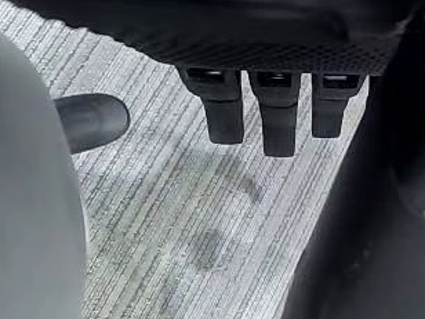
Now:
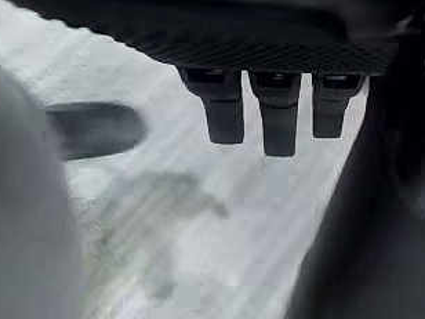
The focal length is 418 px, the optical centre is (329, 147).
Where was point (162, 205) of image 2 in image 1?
[160, 180]
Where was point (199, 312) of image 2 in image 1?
[222, 271]
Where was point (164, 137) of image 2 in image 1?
[145, 115]
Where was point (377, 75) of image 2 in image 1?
on the gripper
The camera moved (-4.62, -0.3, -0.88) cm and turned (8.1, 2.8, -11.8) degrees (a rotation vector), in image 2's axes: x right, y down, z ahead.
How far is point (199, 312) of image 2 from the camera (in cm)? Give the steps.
Match in image 1: (222, 271)
Lens distortion: small
Corrected for the turn = (222, 271) rotated by (-8.1, -2.8, 11.8) degrees = (163, 312)
Parallax in x = 163 - 199 = -36 px
Pixels from centre = 163 - 329 = -166 px
Depth = (focal length * move right - pixels from centre * move ahead) / parallax = (418 * (-4.62) - (-166) * (-0.88)) / (-36) = (-1931.16 - 146.08) / (-36) = -2077.24 / (-36) = 57.7 cm
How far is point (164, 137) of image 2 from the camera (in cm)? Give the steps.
Match in image 1: (145, 115)
Lens distortion: small
Corrected for the turn = (145, 115) rotated by (-8.1, -2.8, 11.8) degrees = (126, 134)
Parallax in x = 126 - 164 = -38 px
Pixels from centre = 126 - 329 = -203 px
Depth = (focal length * move right - pixels from centre * move ahead) / parallax = (418 * (-4.62) - (-203) * (-0.88)) / (-38) = (-1931.16 - 178.64) / (-38) = -2109.8 / (-38) = 55.5 cm
